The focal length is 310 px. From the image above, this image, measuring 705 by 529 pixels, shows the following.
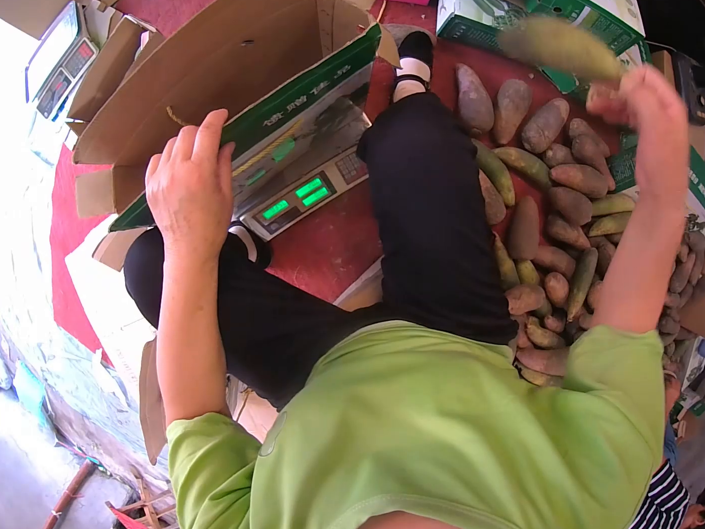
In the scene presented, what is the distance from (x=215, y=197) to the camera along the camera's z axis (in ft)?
0.736

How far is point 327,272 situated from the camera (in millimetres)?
726

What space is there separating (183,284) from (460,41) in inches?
30.82

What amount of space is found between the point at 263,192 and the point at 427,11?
0.610 m

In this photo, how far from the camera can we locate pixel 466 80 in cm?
56.9

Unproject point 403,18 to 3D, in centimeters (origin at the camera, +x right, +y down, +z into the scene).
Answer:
(11.7, -60.3, 57.0)

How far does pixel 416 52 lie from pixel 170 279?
0.622 metres

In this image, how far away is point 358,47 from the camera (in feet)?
0.747

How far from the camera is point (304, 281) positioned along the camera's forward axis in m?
0.726

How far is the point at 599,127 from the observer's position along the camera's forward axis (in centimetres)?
54.5

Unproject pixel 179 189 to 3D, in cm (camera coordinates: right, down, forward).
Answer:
(-13.3, -5.6, 20.5)

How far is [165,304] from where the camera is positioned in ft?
0.802

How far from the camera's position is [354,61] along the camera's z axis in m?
0.265

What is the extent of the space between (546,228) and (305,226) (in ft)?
1.942

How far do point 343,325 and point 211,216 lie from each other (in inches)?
10.02

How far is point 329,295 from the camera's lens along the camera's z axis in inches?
29.20

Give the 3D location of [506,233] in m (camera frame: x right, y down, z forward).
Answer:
(0.381, -0.074, 0.695)
